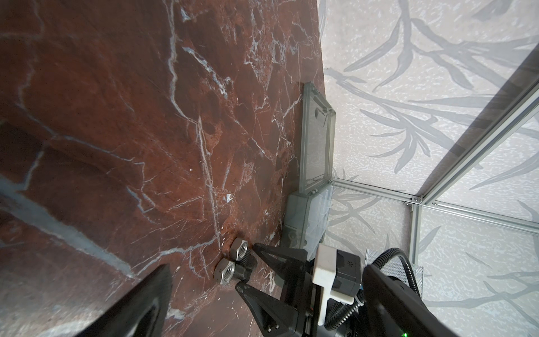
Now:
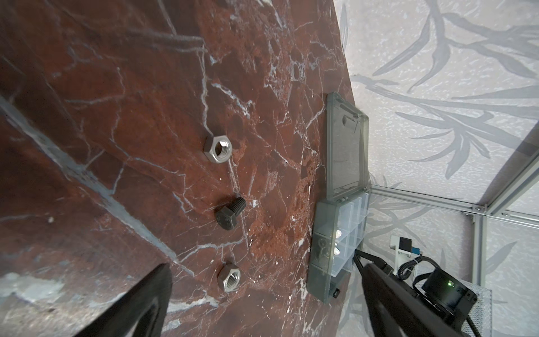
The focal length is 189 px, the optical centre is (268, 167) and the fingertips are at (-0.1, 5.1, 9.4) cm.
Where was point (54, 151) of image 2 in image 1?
out of view
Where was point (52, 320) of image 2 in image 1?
out of view
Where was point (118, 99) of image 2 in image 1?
[32, 41]
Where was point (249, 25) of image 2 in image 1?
out of view
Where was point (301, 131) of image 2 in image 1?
[278, 120]
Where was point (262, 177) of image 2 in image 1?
[238, 169]
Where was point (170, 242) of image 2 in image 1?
[122, 252]
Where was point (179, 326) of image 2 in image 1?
out of view
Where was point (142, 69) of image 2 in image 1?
[76, 2]
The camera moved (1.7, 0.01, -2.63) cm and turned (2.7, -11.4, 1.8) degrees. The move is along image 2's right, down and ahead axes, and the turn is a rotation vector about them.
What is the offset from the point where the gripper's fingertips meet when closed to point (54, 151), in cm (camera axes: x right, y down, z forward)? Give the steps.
In image 1: out of view, so can't triangulate
Depth ≈ 10.5 cm
Right of the camera = (x − centre x) × depth / focal length = (54 − 268) × 10.5 / 189 = -11.9 cm
Down from the camera = (y − centre y) × depth / focal length = (151 − 167) × 10.5 / 189 = -0.9 cm
Offset = (right, down, depth) − fingertips = (-11.9, -0.9, 10.5) − (-0.1, 5.1, 9.4) = (-11.8, -6.0, 1.1) cm
Between the fingers? no
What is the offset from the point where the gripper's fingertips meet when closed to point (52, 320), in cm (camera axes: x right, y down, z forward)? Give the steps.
In image 1: out of view, so can't triangulate
Depth ≈ 11.4 cm
Right of the camera ≈ -13.1 cm
Down from the camera ≈ 8.7 cm
Offset = (right, down, depth) − fingertips = (-13.1, 8.7, 11.4) − (-0.1, 5.1, 9.4) = (-13.0, 3.6, 2.0) cm
Between the fingers? no
